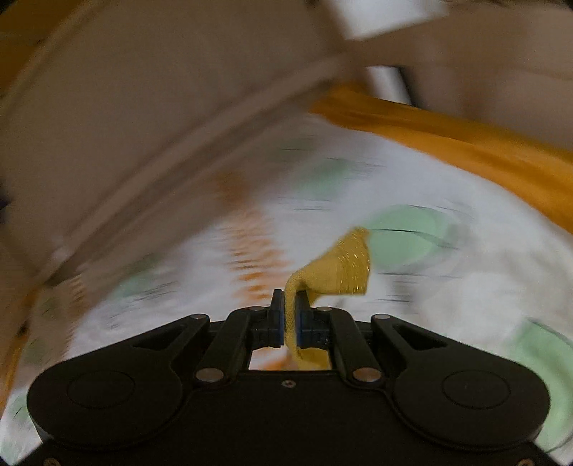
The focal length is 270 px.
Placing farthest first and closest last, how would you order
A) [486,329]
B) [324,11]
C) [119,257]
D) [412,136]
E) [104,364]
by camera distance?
1. [119,257]
2. [324,11]
3. [412,136]
4. [486,329]
5. [104,364]

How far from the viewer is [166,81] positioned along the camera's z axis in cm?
78.1

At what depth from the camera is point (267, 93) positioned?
2.778ft

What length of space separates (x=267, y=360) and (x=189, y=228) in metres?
0.57

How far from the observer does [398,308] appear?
275mm

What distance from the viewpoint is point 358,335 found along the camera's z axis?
0.255ft

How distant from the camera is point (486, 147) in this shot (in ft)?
1.11

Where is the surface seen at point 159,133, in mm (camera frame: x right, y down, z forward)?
(-498, -390, 874)

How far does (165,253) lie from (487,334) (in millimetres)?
797

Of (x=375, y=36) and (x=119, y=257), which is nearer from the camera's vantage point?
(x=375, y=36)

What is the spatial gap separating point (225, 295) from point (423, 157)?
0.42 meters

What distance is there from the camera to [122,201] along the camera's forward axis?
3.032 ft

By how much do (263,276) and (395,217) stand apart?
231mm

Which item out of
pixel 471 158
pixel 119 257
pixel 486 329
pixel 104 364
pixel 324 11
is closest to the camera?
pixel 104 364

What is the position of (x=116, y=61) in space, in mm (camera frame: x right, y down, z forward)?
(-658, -660, 684)

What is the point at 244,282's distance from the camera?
0.45 m

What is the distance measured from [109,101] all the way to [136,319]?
2.663 ft

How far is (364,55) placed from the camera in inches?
27.27

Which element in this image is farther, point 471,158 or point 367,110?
point 367,110

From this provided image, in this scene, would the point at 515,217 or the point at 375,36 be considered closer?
the point at 515,217

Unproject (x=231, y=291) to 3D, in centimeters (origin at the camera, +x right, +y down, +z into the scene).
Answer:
(-10.3, 9.5, 44.9)

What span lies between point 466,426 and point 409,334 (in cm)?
4.5

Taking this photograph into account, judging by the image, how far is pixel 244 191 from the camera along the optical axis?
2.448ft
